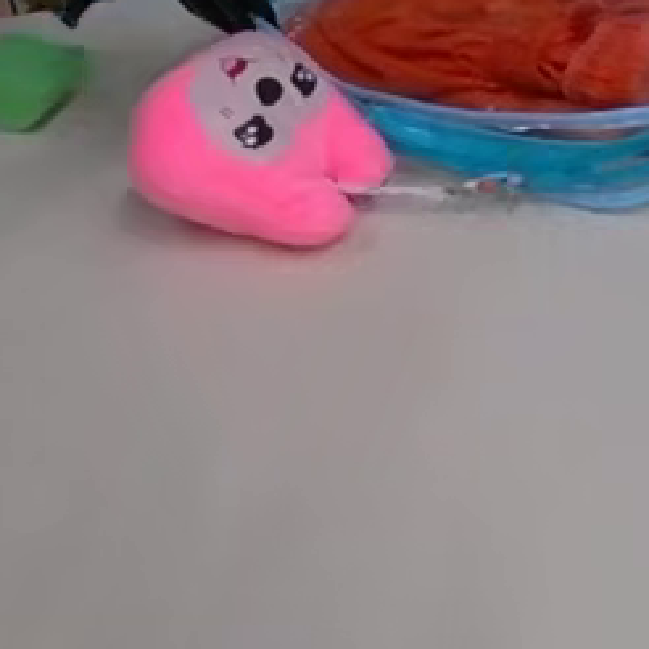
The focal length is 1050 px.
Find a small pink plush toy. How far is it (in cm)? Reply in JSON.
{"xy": [244, 138], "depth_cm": 37.8}
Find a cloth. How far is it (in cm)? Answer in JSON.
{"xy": [497, 19], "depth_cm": 45.4}
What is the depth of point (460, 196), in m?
0.419
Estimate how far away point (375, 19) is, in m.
0.468
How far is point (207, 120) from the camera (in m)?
0.379
